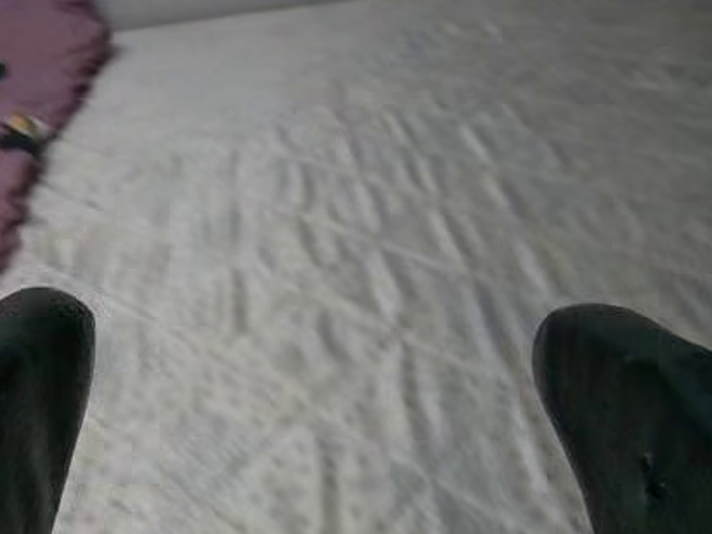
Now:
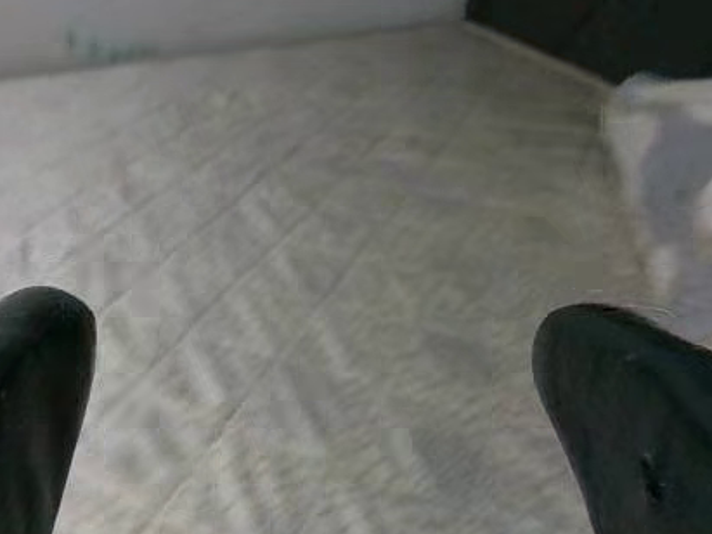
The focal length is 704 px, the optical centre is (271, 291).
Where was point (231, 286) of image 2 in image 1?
[432, 204]
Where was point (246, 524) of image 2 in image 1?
[404, 435]
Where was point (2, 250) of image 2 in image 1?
[211, 159]
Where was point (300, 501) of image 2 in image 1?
[469, 422]
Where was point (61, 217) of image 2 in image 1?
[271, 133]
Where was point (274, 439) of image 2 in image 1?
[452, 356]
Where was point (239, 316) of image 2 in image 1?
[436, 233]
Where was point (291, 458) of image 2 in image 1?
[468, 378]
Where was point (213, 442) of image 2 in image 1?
[384, 351]
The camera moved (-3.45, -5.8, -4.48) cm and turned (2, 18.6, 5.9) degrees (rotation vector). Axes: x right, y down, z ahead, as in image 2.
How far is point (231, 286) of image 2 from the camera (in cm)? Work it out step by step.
In image 1: (432, 204)
Lens distortion: small
Without the rotation = (432, 204) rotated by (-2, -18.6, -5.9) degrees = (192, 226)
Shift in y = 226 − 286 = -60 px
Pixels from centre = 226 − 291 = -65 px
Depth = (focal length × move down − pixels from centre × move ahead) / shift = (704 × (-5.8) − (-65) × (-4.48)) / (-60) = (-4083.2 − 291.2) / (-60) = -4374.4 / (-60) = 72.9 cm
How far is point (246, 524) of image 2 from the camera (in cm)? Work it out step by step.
In image 1: (404, 435)
Lens distortion: small
Without the rotation = (404, 435) rotated by (-2, -18.6, -5.9) degrees = (189, 457)
Shift in y = 457 − 524 = -67 px
Pixels from centre = 457 − 291 = 166 px
Depth = (focal length × move down − pixels from centre × move ahead) / shift = (704 × (-5.8) − 166 × (-4.48)) / (-67) = (-4083.2 − (-743.68)) / (-67) = -3339.52 / (-67) = 49.8 cm
